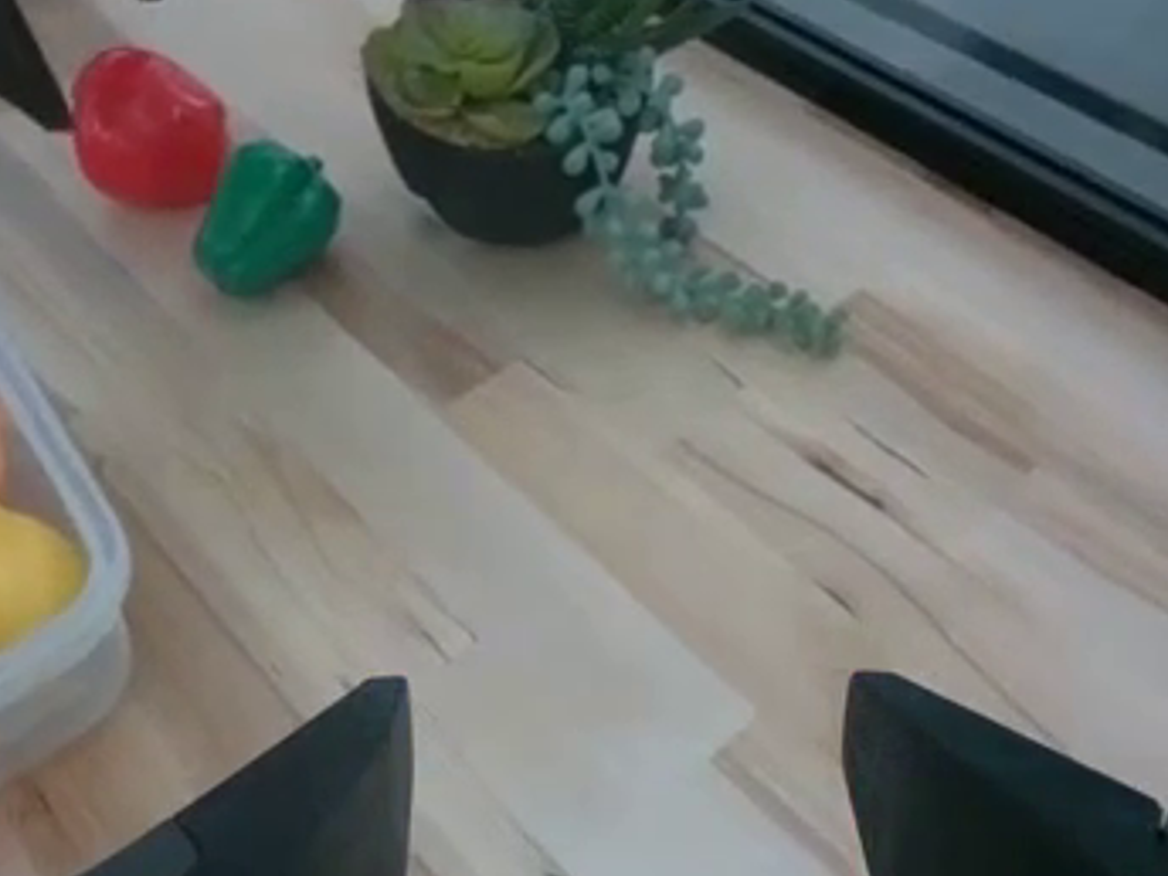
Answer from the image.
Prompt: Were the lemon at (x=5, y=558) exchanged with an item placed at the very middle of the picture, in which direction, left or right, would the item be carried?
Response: left

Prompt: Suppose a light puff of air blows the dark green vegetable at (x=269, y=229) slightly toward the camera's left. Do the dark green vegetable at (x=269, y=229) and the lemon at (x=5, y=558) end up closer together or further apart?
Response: closer together

